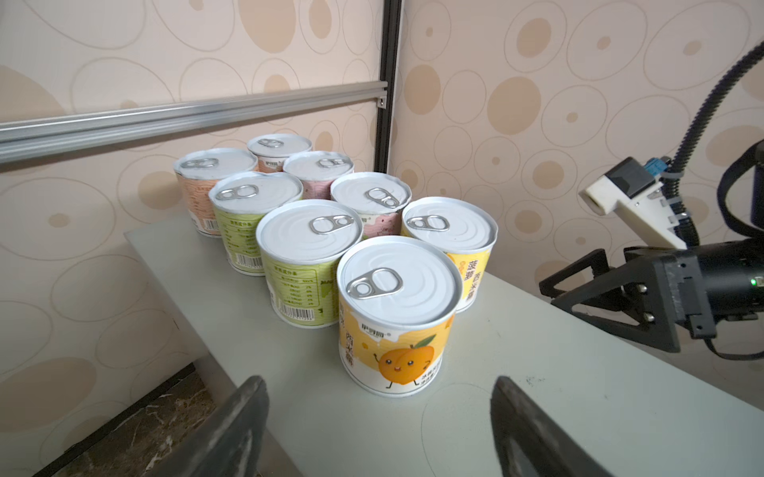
In the pointing direction, the distance still to close between the jaws and the yellow peach can is 4.4cm.
In the left-right direction, the yellow peach can is displaced from the claw by 1.1cm right.
